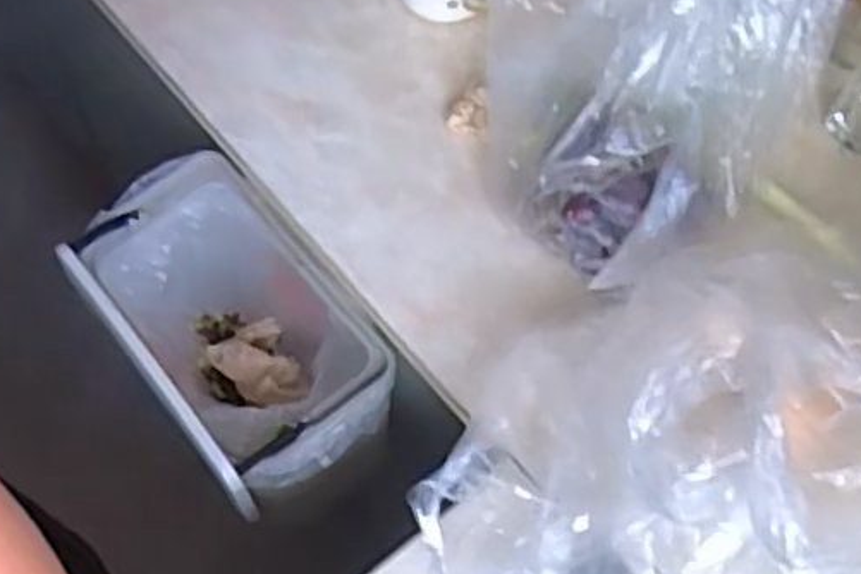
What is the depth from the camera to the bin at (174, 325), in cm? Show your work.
Edges: (135, 181), (344, 469)
Physical span across the view ~ 29.7 cm
Span in the image = sqrt((344 - 135)**2 + (469 - 181)**2) = 356 px
Focal length ~ 1020 px
Distance = focal length * physical span / span in the image = 1020 * 29.7 / 356 = 85.1 cm
